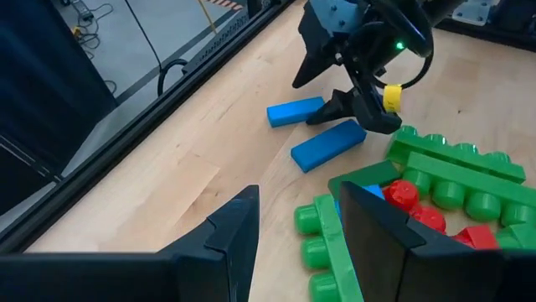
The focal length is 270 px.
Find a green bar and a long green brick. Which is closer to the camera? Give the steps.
Green bar: pixel (462, 181), depth ≈ 26.5 cm
Long green brick: pixel (333, 284), depth ≈ 21.6 cm
Depths: 21.6 < 26.5
Answer: long green brick
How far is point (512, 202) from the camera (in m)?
0.253
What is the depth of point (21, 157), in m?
1.091
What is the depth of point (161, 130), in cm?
35.6
